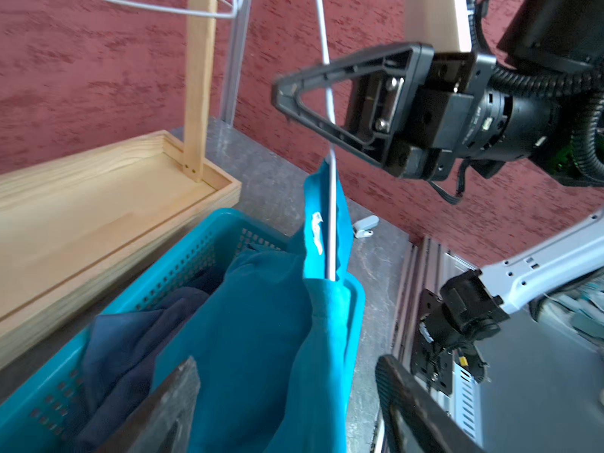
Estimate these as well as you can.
Is the teal perforated plastic basket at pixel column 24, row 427 positioned to the left or right of the gripper in this frame? Answer: Left
camera view, up or down, to get the fingers pointed at the teal perforated plastic basket Answer: Down
How far ahead of your fingertips is the teal perforated plastic basket, counting only the way the gripper faces? A rough figure will do. Write numbers in words. Answer: Forty-nine millimetres
